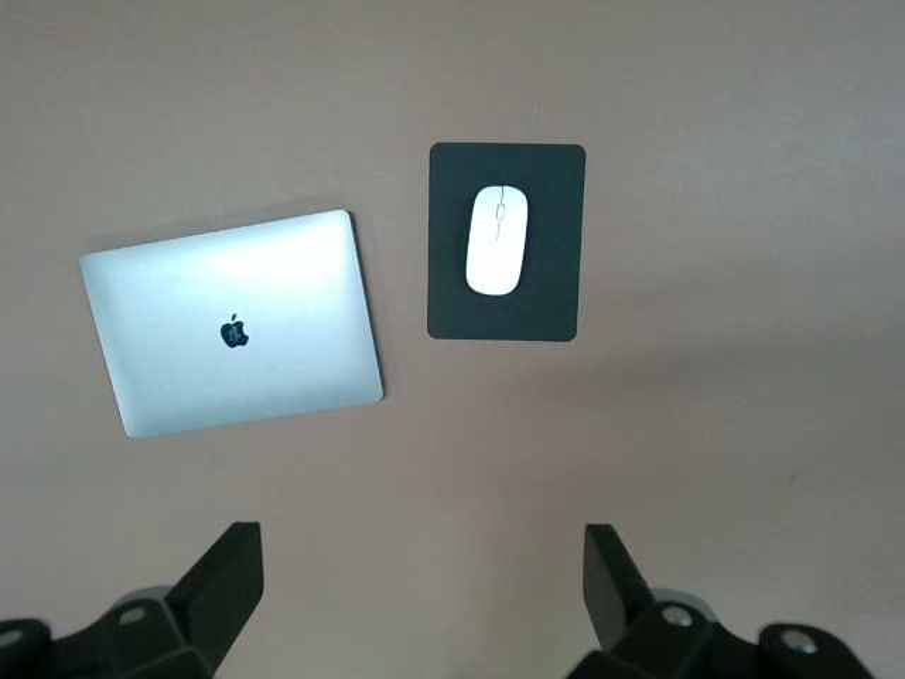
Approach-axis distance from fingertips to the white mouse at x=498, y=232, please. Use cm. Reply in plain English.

The approach depth from the fingertips to the white mouse at x=498, y=232 is about 41.7 cm.

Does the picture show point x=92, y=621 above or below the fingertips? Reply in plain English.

In the picture, point x=92, y=621 is below the fingertips.

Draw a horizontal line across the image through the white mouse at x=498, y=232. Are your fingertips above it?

No.

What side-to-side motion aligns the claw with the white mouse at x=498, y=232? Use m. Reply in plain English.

The left-right offset of the white mouse at x=498, y=232 with respect to the end effector is 0.052 m to the right.

